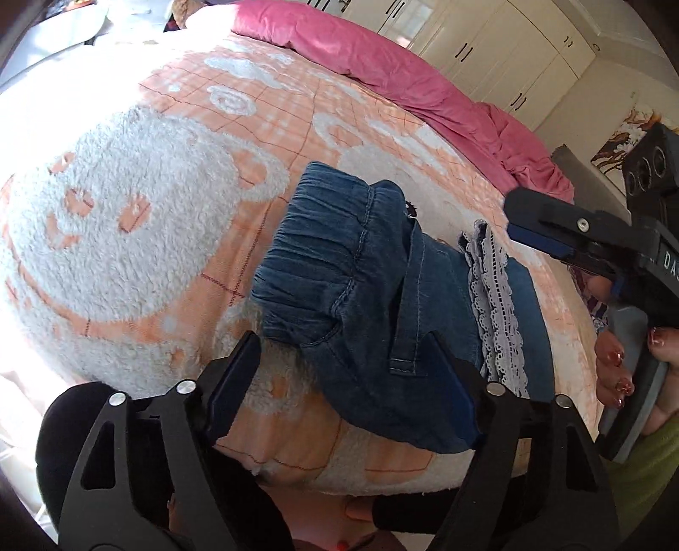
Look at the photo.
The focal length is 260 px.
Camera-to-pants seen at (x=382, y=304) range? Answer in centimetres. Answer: 10.8
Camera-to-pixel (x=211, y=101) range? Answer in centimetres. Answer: 21.5
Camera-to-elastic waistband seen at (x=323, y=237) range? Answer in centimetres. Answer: 10.7
